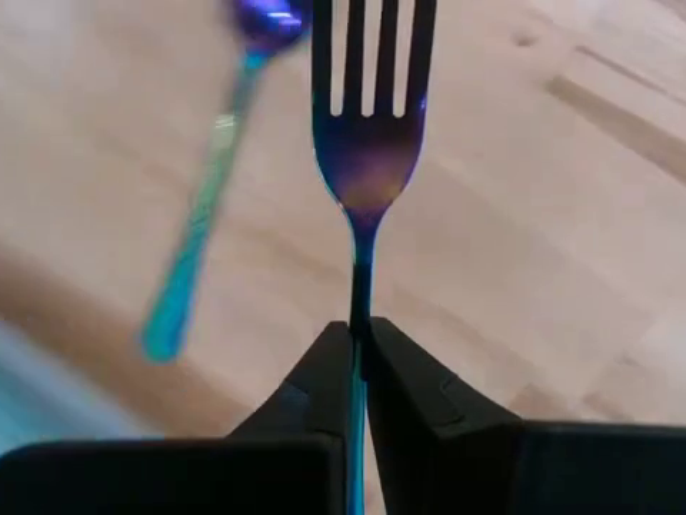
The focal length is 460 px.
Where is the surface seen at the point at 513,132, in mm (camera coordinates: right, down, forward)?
(65, -48, 183)

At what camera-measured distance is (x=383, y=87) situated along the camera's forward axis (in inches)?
3.74

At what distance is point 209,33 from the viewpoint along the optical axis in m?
0.185

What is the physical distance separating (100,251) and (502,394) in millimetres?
189

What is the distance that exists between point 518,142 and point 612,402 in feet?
0.375

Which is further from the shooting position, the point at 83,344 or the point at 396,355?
the point at 83,344

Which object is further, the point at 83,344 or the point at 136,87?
the point at 83,344

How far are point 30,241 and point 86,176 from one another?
0.143ft

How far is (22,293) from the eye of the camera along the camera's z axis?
0.212 metres

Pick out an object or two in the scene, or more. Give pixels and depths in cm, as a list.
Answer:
- fork [365, 136]: 9.7 cm

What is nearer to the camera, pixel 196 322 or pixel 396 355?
pixel 396 355

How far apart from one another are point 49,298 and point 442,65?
20.4 cm

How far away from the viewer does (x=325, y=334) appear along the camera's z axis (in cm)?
9.4

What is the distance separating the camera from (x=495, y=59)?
0.179 m

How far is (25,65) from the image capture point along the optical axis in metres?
0.193

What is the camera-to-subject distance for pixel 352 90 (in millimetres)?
95

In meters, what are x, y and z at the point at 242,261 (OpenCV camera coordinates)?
(-0.044, 0.002, 0.201)

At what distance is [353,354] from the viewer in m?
0.086
